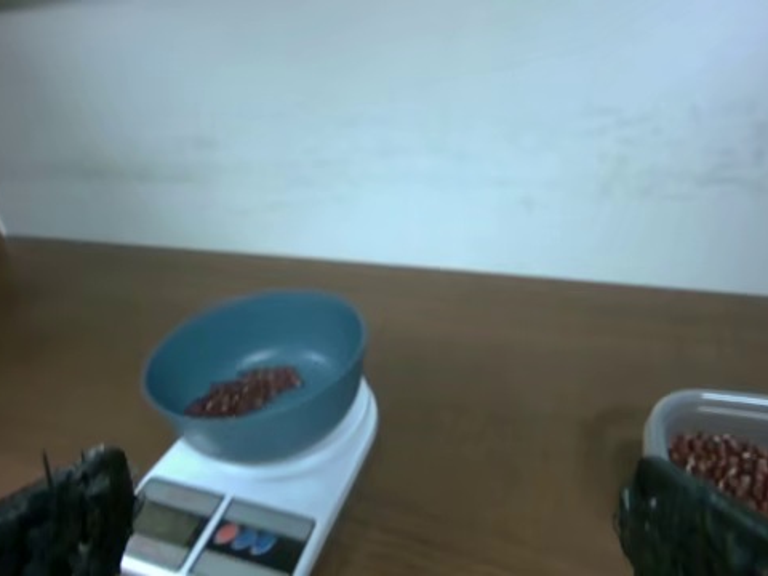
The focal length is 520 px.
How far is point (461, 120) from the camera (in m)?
0.613
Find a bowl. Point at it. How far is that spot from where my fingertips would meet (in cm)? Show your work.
Where the fingertips would meet: at (383, 477), depth: about 9.5 cm
Bowl: at (295, 328), depth: about 48.0 cm
Ahead = object depth - fingertip depth = 48.0 - 9.5 = 38.5 cm
Right of the fingertips: about -8.2 cm
Down from the fingertips: about 0.4 cm
Straight-line distance = sqrt(ahead^2 + right^2 + down^2) = sqrt(38.5^2 + (-8.2)^2 + 0.4^2) = 39.4 cm
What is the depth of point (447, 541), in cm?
35.4
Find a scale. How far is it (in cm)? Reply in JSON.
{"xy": [234, 519], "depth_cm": 35.9}
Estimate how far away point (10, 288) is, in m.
0.772
